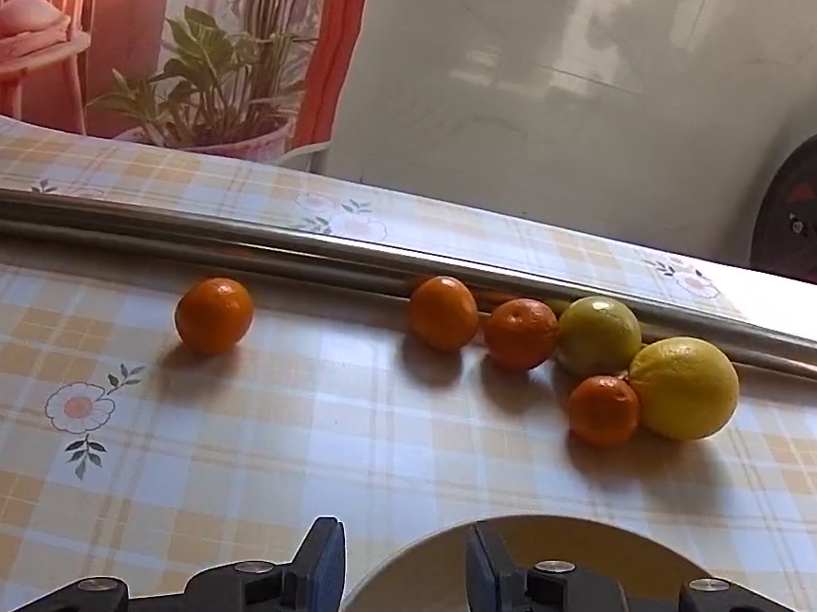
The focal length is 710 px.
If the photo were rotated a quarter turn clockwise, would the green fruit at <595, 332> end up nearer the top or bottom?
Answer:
Bottom
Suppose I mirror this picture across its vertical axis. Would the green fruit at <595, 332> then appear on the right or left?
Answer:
Left
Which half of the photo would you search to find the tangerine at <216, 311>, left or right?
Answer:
Left
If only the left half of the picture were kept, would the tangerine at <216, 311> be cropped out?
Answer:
No
